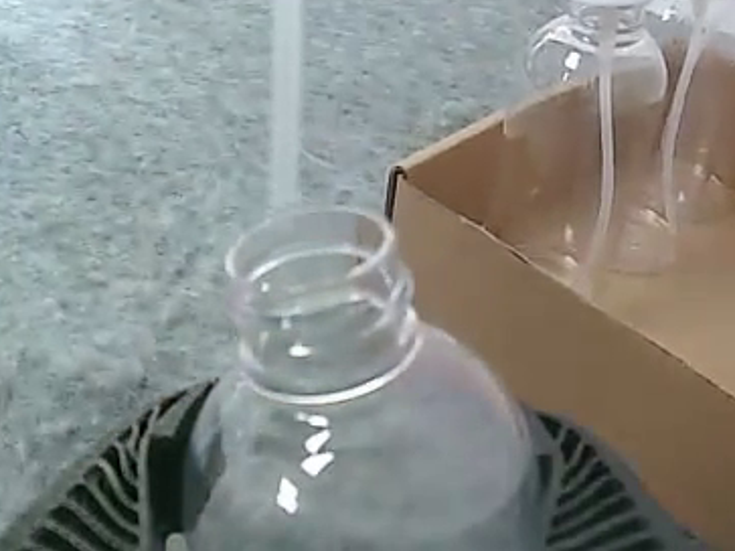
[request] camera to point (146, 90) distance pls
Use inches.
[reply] 14.9
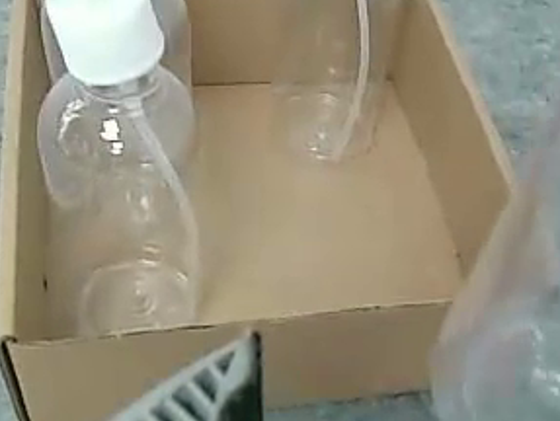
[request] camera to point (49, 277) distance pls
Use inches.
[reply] 12.3
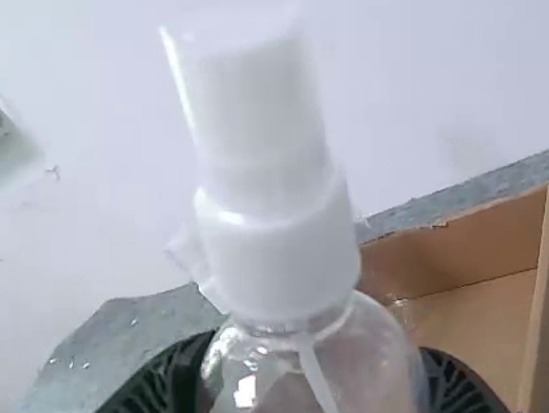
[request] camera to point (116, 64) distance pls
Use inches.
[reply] 21.0
